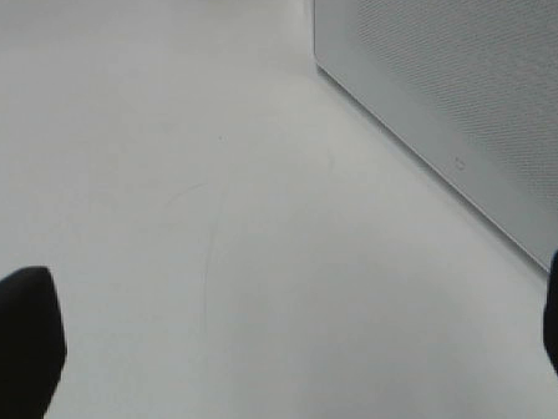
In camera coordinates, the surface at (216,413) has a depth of 363 millimetres.
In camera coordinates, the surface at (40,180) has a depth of 481 millimetres.
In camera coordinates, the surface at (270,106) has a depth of 518 millimetres.
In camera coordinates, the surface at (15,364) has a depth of 108 millimetres.
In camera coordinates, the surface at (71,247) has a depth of 440 millimetres.
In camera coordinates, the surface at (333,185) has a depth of 460 millimetres.
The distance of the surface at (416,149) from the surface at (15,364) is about 395 millimetres.
